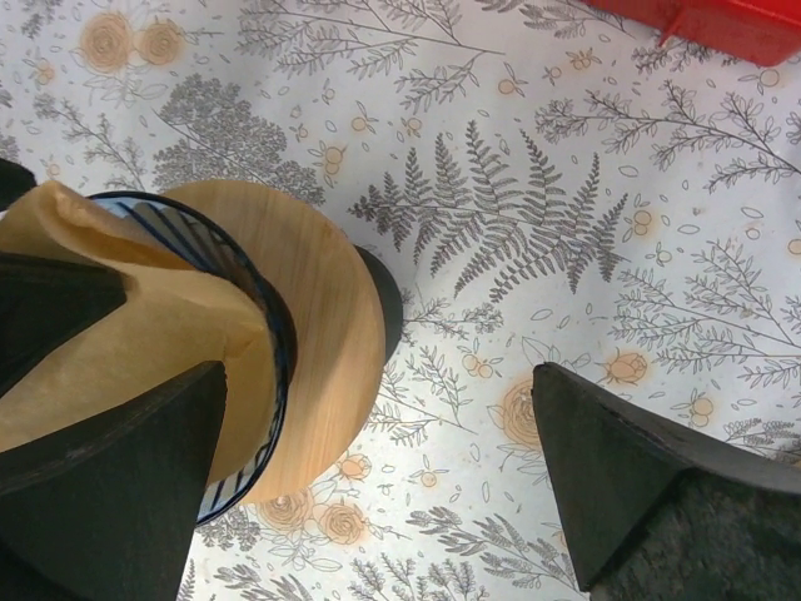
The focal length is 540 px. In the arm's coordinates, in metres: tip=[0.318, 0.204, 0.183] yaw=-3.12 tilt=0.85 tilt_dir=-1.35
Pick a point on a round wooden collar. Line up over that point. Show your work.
Round wooden collar: pixel (303, 256)
Spot straight below the gripper: (445, 324)
Offset right in the picture ≈ -0.034 m
Offset up in the picture ≈ 0.034 m
Picture right, in the arm's axes = (cos(yaw), sin(yaw)) = (cos(-3.12), sin(-3.12)) = (-1.000, -0.022)
Picture up, in the arm's axes = (-sin(yaw), cos(yaw)) = (0.022, -1.000)
Move = offset right × picture right + offset up × picture up = -0.034 × (-1.000, -0.022) + 0.034 × (0.022, -1.000) = (0.035, -0.033) m
Goal = tip + move = (0.318, 0.204) + (0.035, -0.033) = (0.353, 0.171) m
Length of the move = √(0.035² + (-0.033)²) = 0.048 m
Already lined up (within 0.02 m)? 0.048 ≥ 0.02, so no
